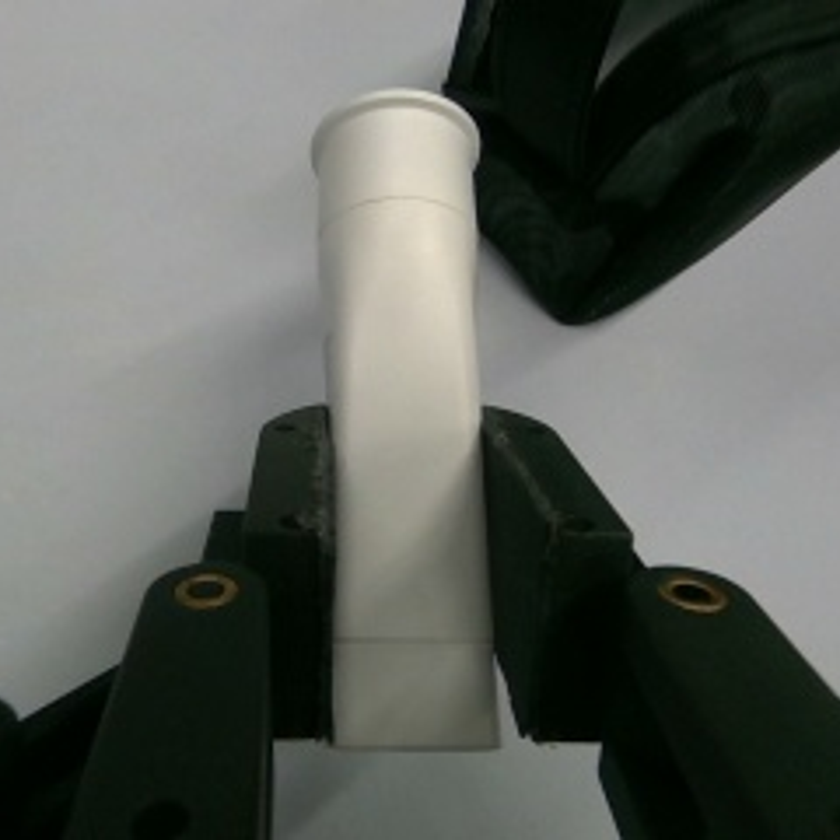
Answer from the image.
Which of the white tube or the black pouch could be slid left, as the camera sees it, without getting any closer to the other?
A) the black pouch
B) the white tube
B
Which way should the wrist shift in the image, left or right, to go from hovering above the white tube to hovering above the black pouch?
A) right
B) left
A
